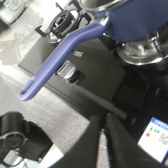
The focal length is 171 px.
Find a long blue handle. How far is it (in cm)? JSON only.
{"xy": [61, 56], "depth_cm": 26.1}
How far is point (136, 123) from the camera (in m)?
0.294
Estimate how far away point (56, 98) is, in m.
0.471
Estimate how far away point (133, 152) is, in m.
0.074
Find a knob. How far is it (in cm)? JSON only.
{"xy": [66, 70], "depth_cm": 45.3}
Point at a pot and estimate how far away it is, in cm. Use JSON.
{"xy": [142, 18], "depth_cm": 26.7}
